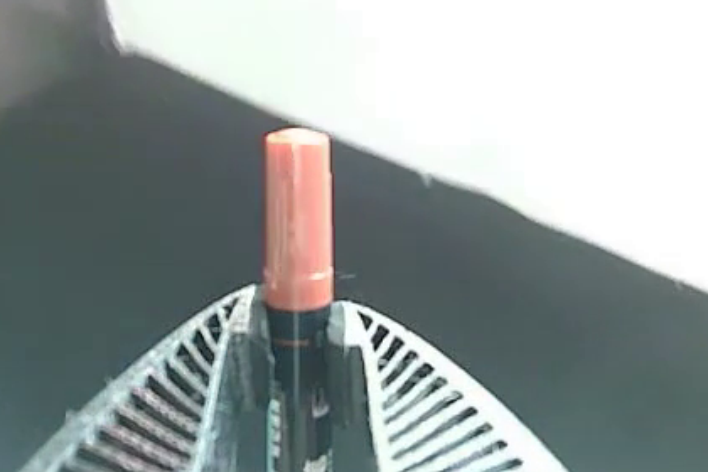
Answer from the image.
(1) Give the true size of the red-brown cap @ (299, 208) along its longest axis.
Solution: I'd say 3.0cm.
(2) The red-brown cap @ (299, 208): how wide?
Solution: It's about 1.1cm across.
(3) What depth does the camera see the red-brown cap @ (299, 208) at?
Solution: The depth is 12.6cm.
